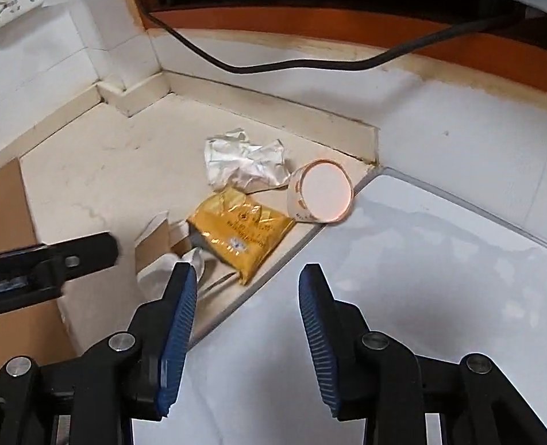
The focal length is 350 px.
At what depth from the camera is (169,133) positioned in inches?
18.24

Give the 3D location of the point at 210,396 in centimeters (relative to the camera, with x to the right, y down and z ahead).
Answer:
(-3.9, 11.7, 21.7)

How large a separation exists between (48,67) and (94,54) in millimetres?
111

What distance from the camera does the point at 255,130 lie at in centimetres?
41.9

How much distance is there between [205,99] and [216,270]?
12.17 inches

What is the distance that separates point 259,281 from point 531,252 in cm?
22.2

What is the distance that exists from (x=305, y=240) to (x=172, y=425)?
17.7 cm

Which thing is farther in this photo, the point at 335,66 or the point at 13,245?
the point at 13,245

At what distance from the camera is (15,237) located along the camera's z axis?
0.367 metres

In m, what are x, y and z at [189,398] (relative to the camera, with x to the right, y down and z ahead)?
(-0.054, 0.120, 0.218)

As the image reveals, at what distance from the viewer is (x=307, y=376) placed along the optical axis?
217 millimetres

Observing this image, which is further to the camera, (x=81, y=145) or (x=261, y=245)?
(x=81, y=145)

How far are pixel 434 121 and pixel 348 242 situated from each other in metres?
0.119

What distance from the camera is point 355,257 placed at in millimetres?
272

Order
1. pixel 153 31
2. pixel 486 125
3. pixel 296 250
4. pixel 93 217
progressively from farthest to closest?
pixel 153 31 → pixel 93 217 → pixel 296 250 → pixel 486 125

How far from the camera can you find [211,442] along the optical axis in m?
0.194

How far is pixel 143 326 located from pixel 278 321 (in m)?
0.171

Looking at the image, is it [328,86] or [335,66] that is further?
[328,86]

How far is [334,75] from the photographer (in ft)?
0.988

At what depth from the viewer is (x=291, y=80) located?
345mm

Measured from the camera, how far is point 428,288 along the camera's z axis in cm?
24.0

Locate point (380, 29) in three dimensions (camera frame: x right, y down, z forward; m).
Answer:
(0.084, -0.142, 0.233)

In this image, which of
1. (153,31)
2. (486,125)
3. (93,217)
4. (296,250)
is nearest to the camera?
(486,125)
